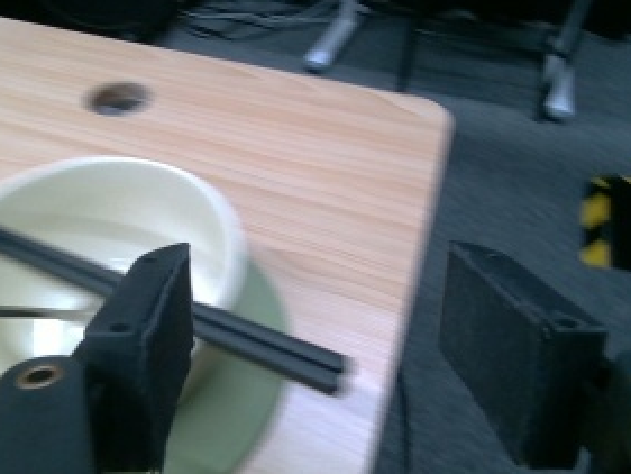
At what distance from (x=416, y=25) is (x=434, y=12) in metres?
0.530

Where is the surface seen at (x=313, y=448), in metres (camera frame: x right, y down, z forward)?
(-0.001, 0.091, 0.210)

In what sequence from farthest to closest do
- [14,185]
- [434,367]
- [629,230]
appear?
1. [629,230]
2. [434,367]
3. [14,185]

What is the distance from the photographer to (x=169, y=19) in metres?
1.746

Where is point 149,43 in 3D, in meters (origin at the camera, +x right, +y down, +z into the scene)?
(-0.592, -0.687, 1.695)

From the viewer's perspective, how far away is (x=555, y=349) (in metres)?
0.069

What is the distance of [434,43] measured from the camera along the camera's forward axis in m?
1.814

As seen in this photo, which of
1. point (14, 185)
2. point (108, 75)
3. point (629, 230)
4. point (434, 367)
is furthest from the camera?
point (629, 230)

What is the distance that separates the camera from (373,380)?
233 mm

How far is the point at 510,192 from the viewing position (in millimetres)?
1308

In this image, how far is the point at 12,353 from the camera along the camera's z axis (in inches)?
7.46

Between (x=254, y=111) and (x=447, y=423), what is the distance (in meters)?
0.732

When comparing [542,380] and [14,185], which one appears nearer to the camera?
[542,380]

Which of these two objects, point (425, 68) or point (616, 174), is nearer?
point (616, 174)

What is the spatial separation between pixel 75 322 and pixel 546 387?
189 millimetres

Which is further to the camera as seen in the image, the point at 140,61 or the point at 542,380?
the point at 140,61

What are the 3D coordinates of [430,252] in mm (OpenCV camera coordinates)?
(261, 36, 1153)

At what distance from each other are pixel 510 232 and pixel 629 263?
26.1 cm

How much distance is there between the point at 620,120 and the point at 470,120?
18.15 inches

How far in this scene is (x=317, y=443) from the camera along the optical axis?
0.211m

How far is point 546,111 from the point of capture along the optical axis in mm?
1513

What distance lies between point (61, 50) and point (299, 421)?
391 mm

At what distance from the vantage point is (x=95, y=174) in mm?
219
